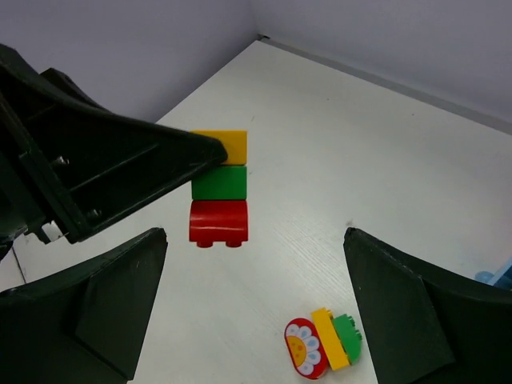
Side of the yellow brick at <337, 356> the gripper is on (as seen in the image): left
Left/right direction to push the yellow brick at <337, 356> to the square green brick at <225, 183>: left.
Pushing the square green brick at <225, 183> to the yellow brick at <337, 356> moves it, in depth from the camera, farther
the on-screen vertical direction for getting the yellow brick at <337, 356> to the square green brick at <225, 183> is up
